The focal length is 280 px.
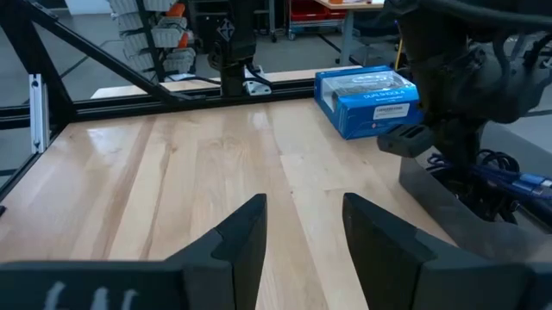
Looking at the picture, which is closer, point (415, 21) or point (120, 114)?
point (415, 21)

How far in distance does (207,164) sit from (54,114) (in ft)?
1.201

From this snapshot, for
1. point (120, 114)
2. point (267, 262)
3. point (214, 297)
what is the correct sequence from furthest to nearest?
1. point (120, 114)
2. point (267, 262)
3. point (214, 297)

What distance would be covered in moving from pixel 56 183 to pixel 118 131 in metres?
0.160

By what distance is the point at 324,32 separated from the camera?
13.990 ft

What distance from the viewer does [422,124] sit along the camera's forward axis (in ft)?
1.037

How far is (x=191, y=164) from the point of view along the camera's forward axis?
0.461 m

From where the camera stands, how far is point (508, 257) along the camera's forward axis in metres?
0.275

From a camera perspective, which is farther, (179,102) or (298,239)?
(179,102)

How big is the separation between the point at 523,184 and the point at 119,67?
667 mm

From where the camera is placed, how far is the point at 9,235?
34.9cm

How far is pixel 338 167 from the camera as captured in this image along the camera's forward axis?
1.466 feet

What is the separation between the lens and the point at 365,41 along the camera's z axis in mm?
3227

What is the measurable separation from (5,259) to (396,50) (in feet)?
12.631

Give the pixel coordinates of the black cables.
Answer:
(517, 180)

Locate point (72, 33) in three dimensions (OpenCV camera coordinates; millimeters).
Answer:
(-372, -224, 497)

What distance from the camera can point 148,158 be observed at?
477 mm

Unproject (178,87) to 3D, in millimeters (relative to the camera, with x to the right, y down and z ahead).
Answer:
(-258, -180, 716)
